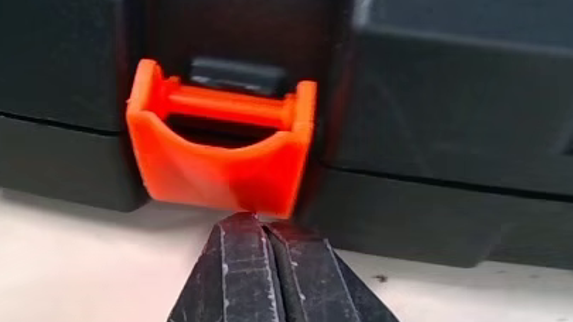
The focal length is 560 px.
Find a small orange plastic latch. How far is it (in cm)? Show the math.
Location: (222, 153)
Edges: (127, 127), (308, 151)
Size in the image = √((308 − 127)² + (151 − 127)²) = 183 px
Physical size ≈ 2.9 cm
Distance from the camera = focal length × physical size ÷ size in the image = 560 × 2.9 ÷ 183 = 8.9 cm
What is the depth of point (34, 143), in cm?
11.0
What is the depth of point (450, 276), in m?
0.12
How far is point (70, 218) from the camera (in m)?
0.13
